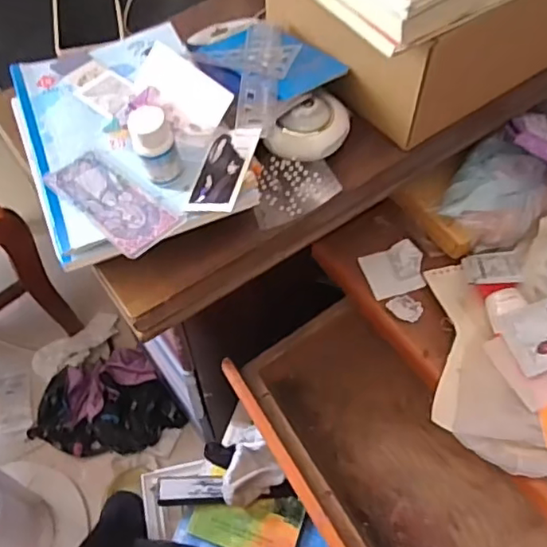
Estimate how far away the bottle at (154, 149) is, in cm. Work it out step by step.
Endpoints: (142, 105), (165, 184)
Actual size ≈ 6.9 cm
Apparent size = √((165 - 142)² + (184 - 105)²) = 82 px
Focal length ≈ 580 px
Distance = focal length × actual size / apparent size = 580 × 6.9 / 82 = 48.8 cm
